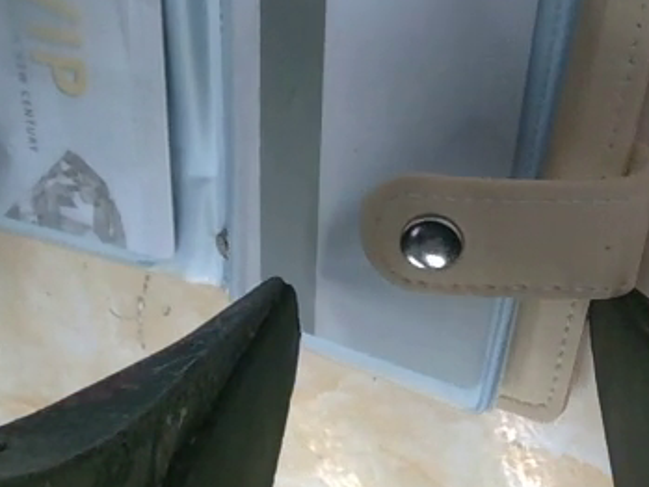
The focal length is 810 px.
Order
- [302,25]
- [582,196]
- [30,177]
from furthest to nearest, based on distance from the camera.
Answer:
[30,177] > [302,25] > [582,196]

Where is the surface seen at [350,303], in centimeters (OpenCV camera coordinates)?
(0.6, 1.2, 16.5)

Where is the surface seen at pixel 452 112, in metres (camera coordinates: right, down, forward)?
(0.022, -0.022, 0.134)

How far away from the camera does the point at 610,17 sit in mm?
118

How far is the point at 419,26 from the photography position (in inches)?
5.11

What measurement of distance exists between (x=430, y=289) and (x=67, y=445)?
0.06 metres

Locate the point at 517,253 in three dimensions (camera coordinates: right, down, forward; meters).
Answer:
(0.030, 0.002, 0.122)

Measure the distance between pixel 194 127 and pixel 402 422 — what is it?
82 millimetres

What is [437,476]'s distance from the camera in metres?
0.19

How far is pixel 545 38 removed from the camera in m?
0.12

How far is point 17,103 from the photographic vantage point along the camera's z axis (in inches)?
7.34

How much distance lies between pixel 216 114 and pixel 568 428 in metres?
0.10

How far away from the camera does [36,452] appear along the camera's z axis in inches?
3.16

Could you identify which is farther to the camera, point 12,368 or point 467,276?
point 12,368

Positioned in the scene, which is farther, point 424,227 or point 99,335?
point 99,335

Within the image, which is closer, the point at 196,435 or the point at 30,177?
the point at 196,435

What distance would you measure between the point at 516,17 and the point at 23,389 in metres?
0.20

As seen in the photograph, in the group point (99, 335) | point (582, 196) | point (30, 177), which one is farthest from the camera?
point (99, 335)

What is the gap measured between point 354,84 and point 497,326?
0.05 metres

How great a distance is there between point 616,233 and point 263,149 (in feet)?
0.23

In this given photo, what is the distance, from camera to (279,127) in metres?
0.15

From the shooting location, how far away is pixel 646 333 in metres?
0.11

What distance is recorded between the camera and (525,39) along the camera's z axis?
0.12 m
